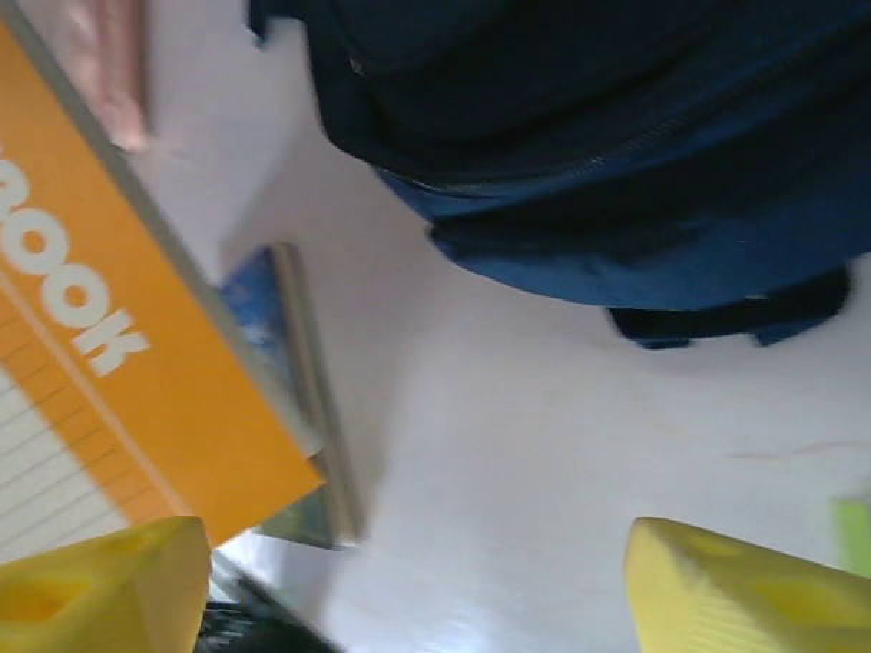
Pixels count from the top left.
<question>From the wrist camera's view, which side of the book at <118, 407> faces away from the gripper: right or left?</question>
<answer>Left</answer>
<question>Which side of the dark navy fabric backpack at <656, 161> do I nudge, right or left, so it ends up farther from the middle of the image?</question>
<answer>Left</answer>
